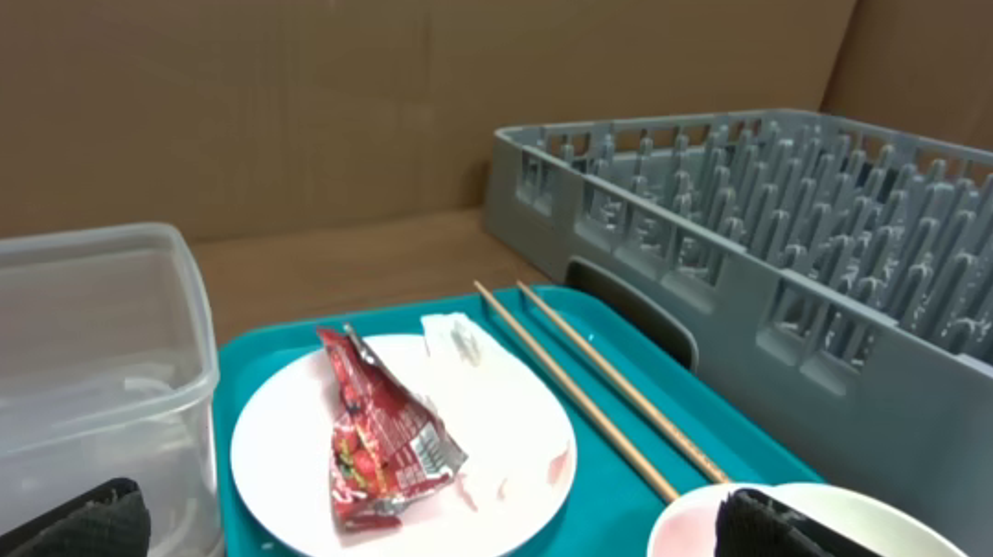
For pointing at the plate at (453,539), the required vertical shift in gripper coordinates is down.
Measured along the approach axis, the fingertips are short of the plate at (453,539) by 13.7 centimeters.
